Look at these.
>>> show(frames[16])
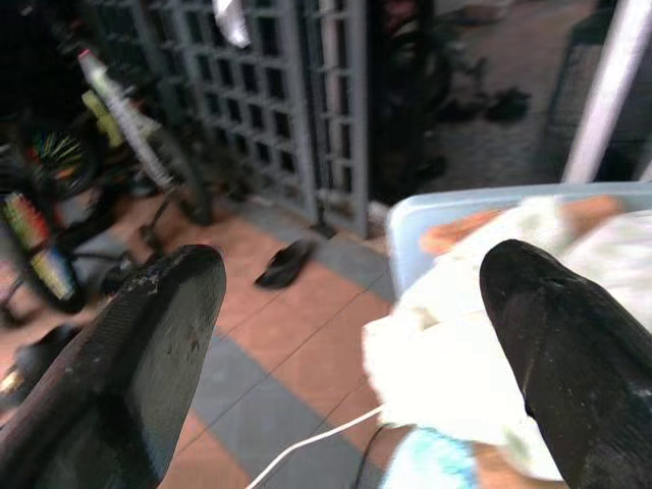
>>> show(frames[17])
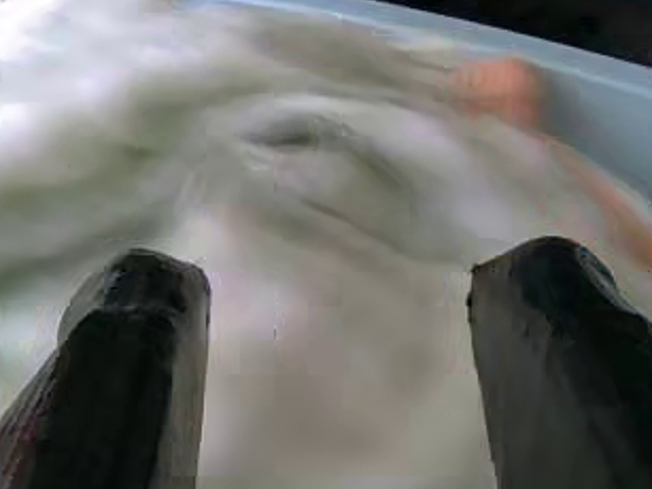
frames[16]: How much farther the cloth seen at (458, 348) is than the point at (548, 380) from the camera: 19.8 centimeters.
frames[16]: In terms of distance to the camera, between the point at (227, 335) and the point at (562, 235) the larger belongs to the point at (227, 335).
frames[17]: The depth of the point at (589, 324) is 7.9 centimeters.
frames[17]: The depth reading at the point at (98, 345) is 7.2 centimeters.
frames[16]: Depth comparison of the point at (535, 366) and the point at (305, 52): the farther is the point at (305, 52).
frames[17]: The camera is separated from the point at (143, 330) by 7.5 centimeters.
